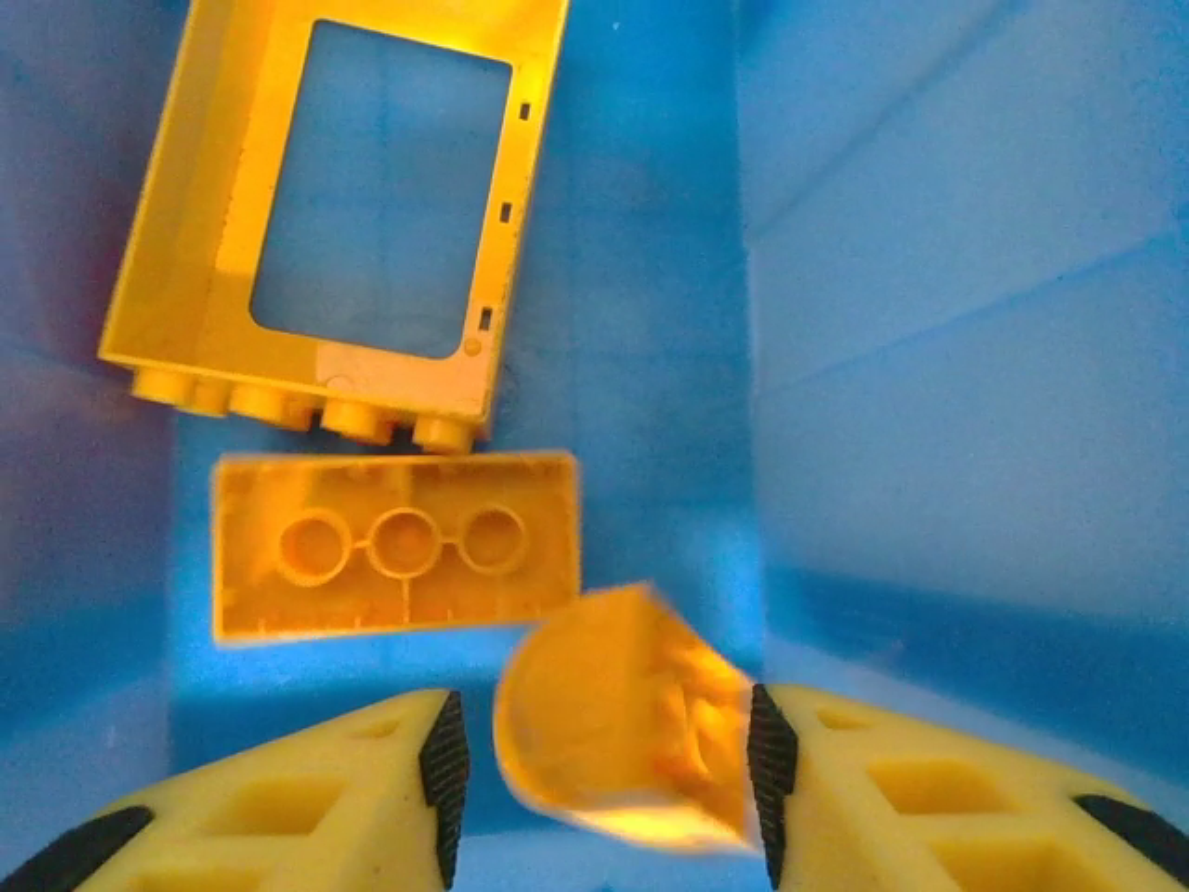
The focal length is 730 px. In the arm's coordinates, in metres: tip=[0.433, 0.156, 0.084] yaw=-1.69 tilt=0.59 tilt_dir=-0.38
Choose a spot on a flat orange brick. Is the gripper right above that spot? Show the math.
Flat orange brick: pixel (394, 545)
Where the gripper would land: (554, 648)
Error right in the picture ≈ -0.032 m
Error up in the picture ≈ 0.022 m
Picture right, in the arm's axes = (cos(yaw), sin(yaw)) = (cos(-1.69), sin(-1.69)) = (-0.119, -0.993)
Picture up, in the arm's axes = (-sin(yaw), cos(yaw)) = (0.993, -0.119)
Move = error right * picture right + error up * picture up = -0.032 * (-0.119, -0.993) + 0.022 * (0.993, -0.119) = (0.026, 0.029) m
Target = tip + move = (0.433, 0.156) + (0.026, 0.029) = (0.459, 0.185) m
Length of the move = sqrt(0.026^2 + 0.029^2) = 0.039 m
Lined up (within 0.02 m)? 0.039 >= 0.02, so no
